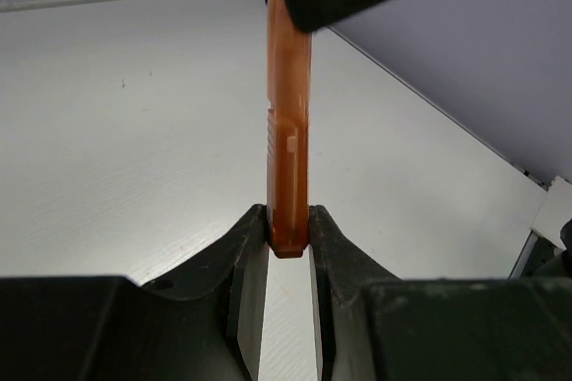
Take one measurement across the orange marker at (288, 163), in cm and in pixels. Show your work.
Physical span ≈ 7.2 cm
Opposite edges: (288, 15), (288, 257)
Apparent span = 257 − 15 = 242 px
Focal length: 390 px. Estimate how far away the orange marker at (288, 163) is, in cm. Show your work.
Distance = focal length × physical span ÷ apparent span = 390 × 7.2 ÷ 242 = 11.6 cm
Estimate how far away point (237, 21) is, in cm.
68.2
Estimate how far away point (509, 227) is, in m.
0.55
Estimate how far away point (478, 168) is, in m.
0.62
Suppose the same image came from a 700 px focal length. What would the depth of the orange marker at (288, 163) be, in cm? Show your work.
Distance = focal length × physical span ÷ apparent span = 700 × 7.2 ÷ 242 = 20.8 cm
